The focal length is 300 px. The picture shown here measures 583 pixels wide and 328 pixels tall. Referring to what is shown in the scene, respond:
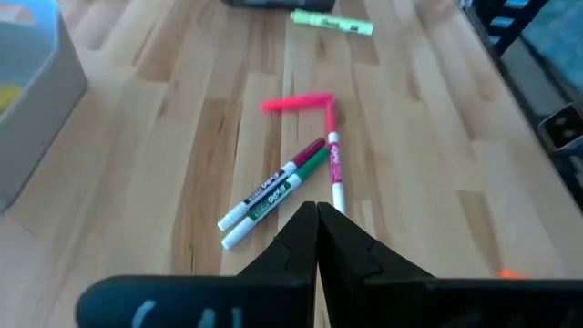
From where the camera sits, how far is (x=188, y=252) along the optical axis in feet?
0.769

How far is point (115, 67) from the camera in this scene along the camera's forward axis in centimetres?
34.0

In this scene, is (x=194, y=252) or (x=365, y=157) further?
(x=365, y=157)

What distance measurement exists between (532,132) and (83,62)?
54.7cm

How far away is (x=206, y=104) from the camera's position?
32.5cm

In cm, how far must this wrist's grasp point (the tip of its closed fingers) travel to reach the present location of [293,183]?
16.2

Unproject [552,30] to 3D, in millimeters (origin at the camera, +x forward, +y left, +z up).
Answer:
(2169, -1920, 1011)

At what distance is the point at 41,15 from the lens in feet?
0.892

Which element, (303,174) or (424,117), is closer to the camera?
(303,174)

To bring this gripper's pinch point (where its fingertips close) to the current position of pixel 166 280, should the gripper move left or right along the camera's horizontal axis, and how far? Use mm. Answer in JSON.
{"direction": "left", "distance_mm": 25}

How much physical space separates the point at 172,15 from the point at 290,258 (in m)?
0.448

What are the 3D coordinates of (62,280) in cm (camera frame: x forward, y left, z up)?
(21.2, 16.8, -8.3)

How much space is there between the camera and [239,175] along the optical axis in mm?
279

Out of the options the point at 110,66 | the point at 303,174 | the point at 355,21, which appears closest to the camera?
the point at 303,174

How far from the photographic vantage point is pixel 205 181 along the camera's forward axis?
27.1cm

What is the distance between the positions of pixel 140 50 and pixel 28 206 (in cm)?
21.6

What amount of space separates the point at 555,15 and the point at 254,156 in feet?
9.599

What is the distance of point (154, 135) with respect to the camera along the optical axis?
0.293 metres

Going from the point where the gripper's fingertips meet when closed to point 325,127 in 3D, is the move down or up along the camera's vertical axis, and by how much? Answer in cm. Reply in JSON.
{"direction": "up", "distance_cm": 6.3}

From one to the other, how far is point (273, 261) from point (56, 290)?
0.756ft

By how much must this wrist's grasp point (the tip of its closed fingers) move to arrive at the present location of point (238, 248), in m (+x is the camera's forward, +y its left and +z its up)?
(0.132, 0.055, -0.048)

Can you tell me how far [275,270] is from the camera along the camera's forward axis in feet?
0.195

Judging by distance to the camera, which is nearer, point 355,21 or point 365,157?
point 365,157

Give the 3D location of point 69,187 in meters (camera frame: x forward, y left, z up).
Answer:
(0.253, 0.194, -0.018)

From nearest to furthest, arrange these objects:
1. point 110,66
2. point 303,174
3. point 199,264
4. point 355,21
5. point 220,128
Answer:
1. point 199,264
2. point 303,174
3. point 220,128
4. point 110,66
5. point 355,21

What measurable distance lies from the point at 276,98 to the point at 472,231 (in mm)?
244

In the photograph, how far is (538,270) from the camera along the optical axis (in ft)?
0.859
